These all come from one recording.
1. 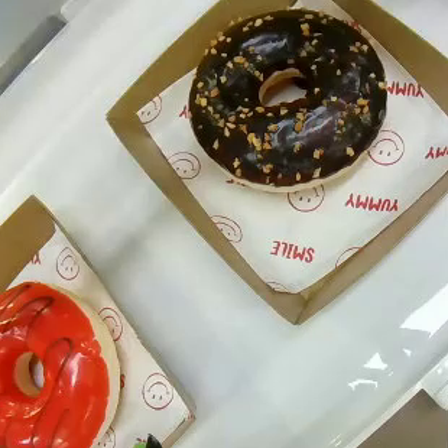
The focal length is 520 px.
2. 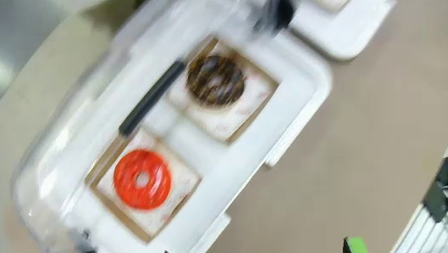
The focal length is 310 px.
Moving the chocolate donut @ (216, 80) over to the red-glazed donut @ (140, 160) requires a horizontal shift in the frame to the left.
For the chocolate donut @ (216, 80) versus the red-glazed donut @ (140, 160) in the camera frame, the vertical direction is up.
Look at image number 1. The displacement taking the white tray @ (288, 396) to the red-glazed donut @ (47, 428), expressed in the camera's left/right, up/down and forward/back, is 0.12 meters left, 0.02 meters down and 0.00 meters back.
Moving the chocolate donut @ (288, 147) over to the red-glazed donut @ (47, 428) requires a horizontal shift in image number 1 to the left.
